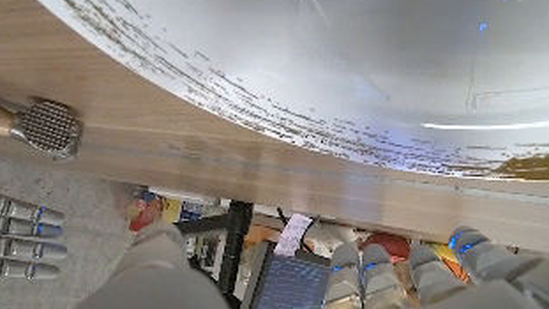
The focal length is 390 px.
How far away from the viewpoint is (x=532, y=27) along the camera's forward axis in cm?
12.2

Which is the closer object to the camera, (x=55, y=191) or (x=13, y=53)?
(x=13, y=53)

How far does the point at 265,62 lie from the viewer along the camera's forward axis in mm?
184

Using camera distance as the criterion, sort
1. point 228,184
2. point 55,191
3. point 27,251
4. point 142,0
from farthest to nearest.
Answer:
1. point 55,191
2. point 228,184
3. point 27,251
4. point 142,0

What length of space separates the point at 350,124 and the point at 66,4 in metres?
0.137

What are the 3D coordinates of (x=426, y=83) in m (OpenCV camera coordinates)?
(0.064, -0.026, 0.166)

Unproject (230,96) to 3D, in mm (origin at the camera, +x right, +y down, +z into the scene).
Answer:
(-22, -26, 211)

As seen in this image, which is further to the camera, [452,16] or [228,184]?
[228,184]

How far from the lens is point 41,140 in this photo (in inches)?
13.51

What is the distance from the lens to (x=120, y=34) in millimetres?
172

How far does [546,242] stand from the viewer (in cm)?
41.7

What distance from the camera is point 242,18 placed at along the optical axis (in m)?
0.158

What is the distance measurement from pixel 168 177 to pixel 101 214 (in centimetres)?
63.1

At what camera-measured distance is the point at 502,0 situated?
0.116m

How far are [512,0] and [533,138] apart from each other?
0.289 feet

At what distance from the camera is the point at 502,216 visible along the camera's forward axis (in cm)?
35.6

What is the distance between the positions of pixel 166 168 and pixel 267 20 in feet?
1.372

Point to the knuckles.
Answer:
[378,267]
